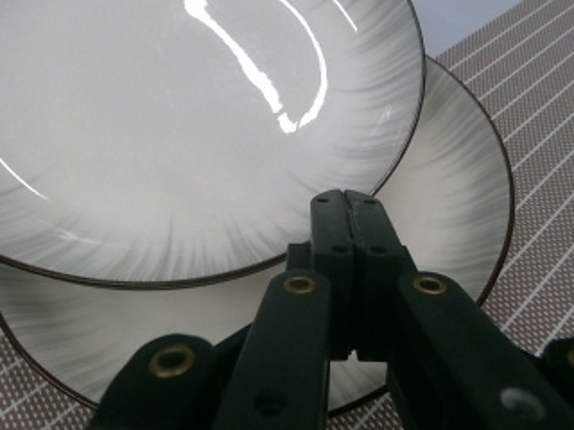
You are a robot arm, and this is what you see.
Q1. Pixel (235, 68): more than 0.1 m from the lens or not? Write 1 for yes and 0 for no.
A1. 1

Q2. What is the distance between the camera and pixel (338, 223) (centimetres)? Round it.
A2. About 9 cm from the camera.

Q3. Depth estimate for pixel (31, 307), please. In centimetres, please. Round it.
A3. Looks like 11 cm.

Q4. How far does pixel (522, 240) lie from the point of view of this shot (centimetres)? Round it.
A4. It's about 15 cm away.

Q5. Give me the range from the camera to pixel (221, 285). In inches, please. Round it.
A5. It's about 5 in away.

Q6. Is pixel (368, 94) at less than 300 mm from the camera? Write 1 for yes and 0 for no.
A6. 1

